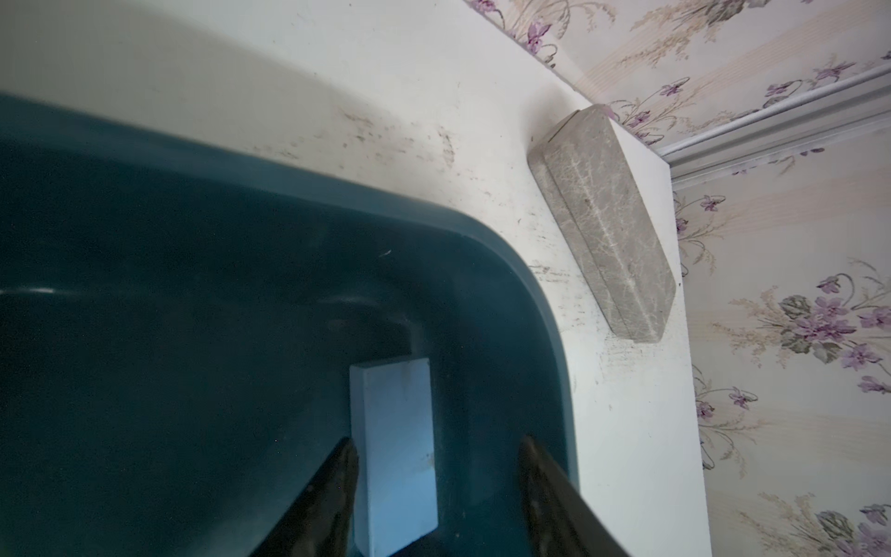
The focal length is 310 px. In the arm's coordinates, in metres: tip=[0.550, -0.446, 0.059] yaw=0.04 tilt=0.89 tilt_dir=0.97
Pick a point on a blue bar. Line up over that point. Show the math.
Blue bar: pixel (393, 449)
Spot straight below the gripper: (399, 431)
Offset right in the picture: about -0.002 m
Offset up in the picture: about -0.006 m
Picture right, in the arm's axes = (cos(yaw), sin(yaw)) = (cos(0.04), sin(0.04)) = (0.999, 0.040)
Picture up, in the arm's axes = (-sin(yaw), cos(yaw)) = (-0.040, 0.999)
Move = offset right * picture right + offset up * picture up = -0.002 * (0.999, 0.040) + (-0.006) * (-0.040, 0.999) = (-0.002, -0.006) m
Goal = tip + move = (0.550, -0.446) + (-0.002, -0.006) = (0.548, -0.452) m
Length of the move = sqrt((-0.002)^2 + (-0.006)^2) = 0.006 m
Lined up to begin with (within 0.02 m)? 0.006 < 0.02, so yes
